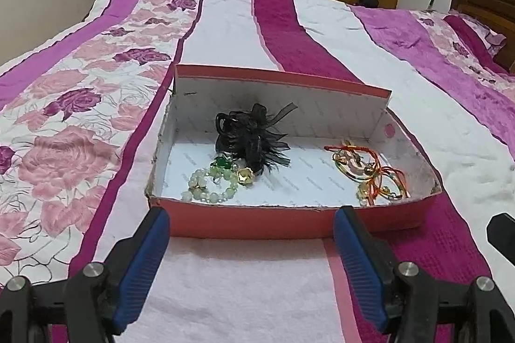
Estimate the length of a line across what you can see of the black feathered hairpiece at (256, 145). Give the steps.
True size ≈ 8.1 cm
Endpoints: (256, 103), (256, 174)
Size in pixels = 174 − 103 = 71 px
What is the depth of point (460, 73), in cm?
85.1
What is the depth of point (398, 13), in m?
1.209
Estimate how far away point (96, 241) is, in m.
0.203
